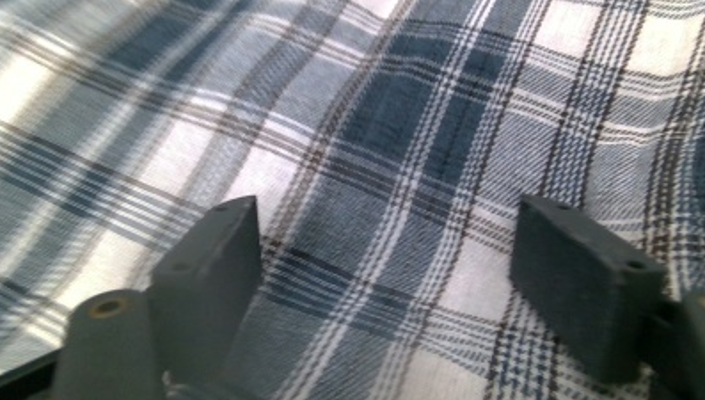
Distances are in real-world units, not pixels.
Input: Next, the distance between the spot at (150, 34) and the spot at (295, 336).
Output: Roughly 142mm.
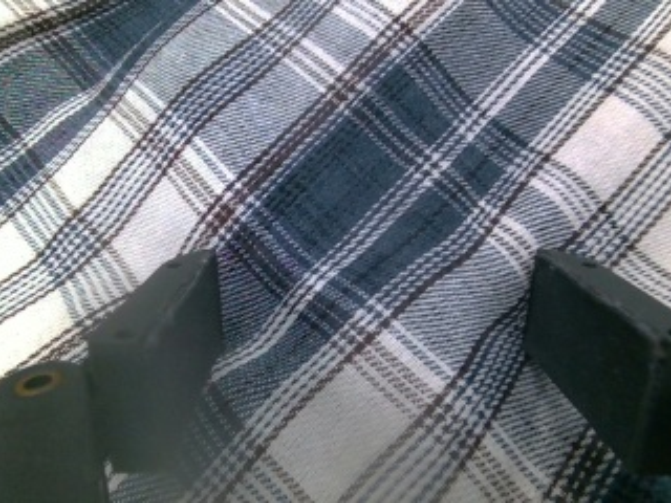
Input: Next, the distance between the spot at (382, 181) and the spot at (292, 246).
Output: Roughly 32mm.
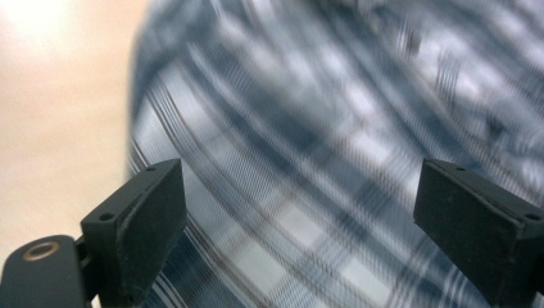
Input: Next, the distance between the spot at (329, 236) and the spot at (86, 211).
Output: Roughly 118mm.
